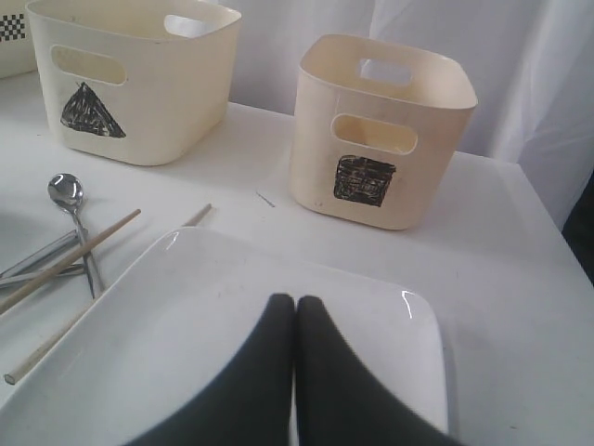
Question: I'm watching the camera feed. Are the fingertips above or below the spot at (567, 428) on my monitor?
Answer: above

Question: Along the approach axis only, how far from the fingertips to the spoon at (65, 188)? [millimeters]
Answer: 323

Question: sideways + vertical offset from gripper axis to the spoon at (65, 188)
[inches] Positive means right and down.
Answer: (-8.6, 2.7)

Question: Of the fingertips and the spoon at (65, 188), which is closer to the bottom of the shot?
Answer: the fingertips

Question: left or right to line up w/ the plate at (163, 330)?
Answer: left

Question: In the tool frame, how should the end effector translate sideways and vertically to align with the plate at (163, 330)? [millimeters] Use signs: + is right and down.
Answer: (-91, 125)

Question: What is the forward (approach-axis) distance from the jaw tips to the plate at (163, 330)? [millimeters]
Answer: 173

